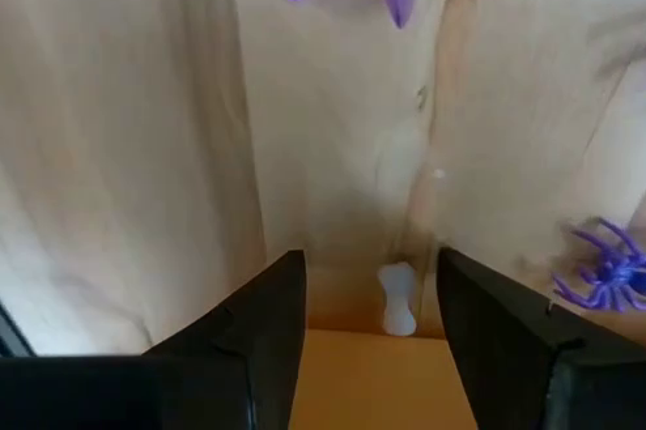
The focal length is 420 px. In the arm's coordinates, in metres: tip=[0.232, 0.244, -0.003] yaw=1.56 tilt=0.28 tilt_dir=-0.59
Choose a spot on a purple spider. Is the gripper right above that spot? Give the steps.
Purple spider: pixel (621, 279)
Spot straight below the gripper: (378, 262)
Offset right in the image ~ 0.059 m
Offset up in the image ~ 0.003 m
Image right, in the arm's axes = (cos(yaw), sin(yaw)) = (cos(1.56), sin(1.56)) = (0.011, 1.000)
Image up, in the arm's axes = (-sin(yaw), cos(yaw)) = (-1.000, 0.011)
Move = offset right * image right + offset up * image up = 0.059 * (0.011, 1.000) + 0.003 * (-1.000, 0.011) = (-0.002, 0.059) m
Target = tip + move = (0.232, 0.244) + (-0.002, 0.059) = (0.230, 0.303) m
Distance to move = sqrt((-0.002)**2 + 0.059**2) = 0.059 m
Lined up (within 0.02 m)? 0.059 >= 0.02, so no
